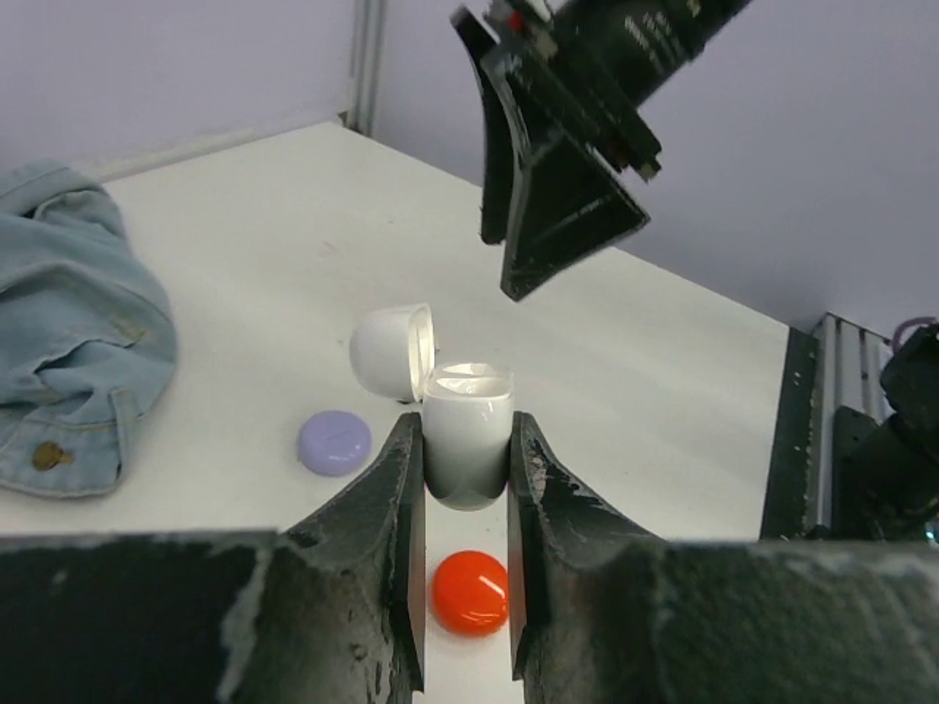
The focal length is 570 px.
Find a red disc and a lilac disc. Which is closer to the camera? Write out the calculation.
Red disc: at (471, 580), depth ≈ 32.7 cm
Lilac disc: at (333, 443), depth ≈ 37.9 cm
Comparison: 32.7 < 37.9
Closer to the camera: red disc
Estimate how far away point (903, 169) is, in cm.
62.3
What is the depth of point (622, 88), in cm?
24.1
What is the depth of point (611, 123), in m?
0.241
